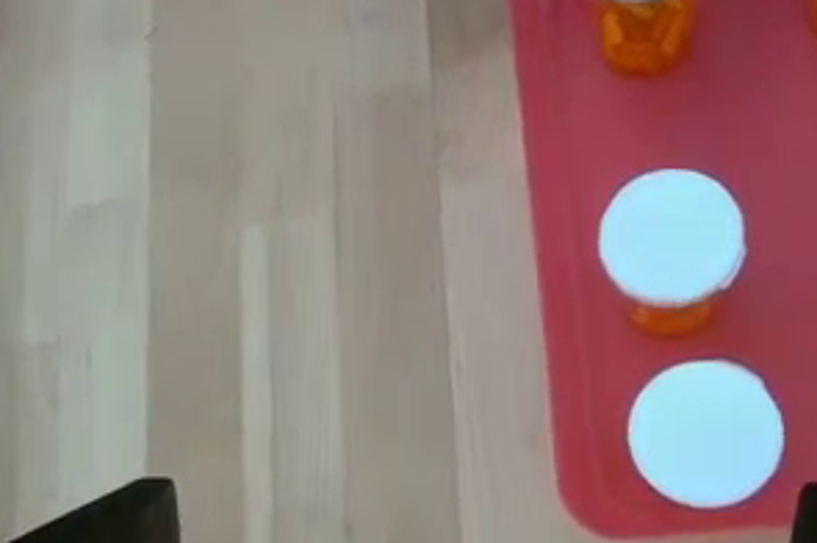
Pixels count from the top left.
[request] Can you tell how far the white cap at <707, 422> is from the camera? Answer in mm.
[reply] roughly 274 millimeters
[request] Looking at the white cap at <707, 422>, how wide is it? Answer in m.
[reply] roughly 0.044 meters
